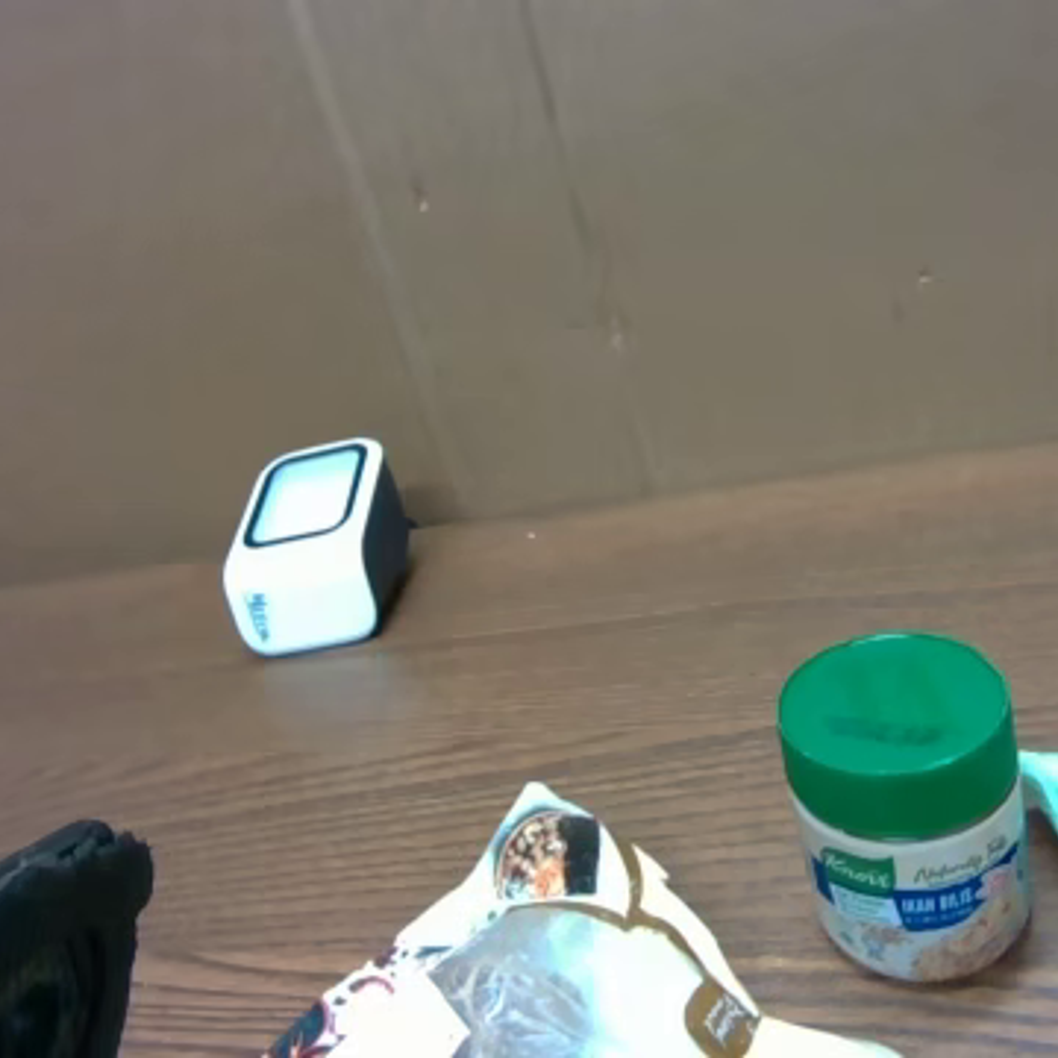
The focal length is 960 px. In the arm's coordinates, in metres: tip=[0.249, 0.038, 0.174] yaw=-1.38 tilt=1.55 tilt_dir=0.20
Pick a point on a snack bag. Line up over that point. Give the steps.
Snack bag: pixel (559, 965)
Going straight down, the gripper lands: below the picture
Offset right in the picture ≈ -0.062 m
Offset up in the picture ≈ 0.128 m
Picture right, in the arm's axes = (cos(yaw), sin(yaw)) = (cos(-1.38), sin(-1.38)) = (0.190, -0.982)
Picture up, in the arm's axes = (-sin(yaw), cos(yaw)) = (0.982, 0.190)
Move = offset right × picture right + offset up × picture up = -0.062 × (0.190, -0.982) + 0.128 × (0.982, 0.190) = (0.114, 0.085) m
Target = tip + move = (0.249, 0.038) + (0.114, 0.085) = (0.363, 0.123) m
Length of the move = √(0.114² + 0.085²) = 0.142 m
Lined up already (within 0.02 m)? 0.142 ≥ 0.02, so no
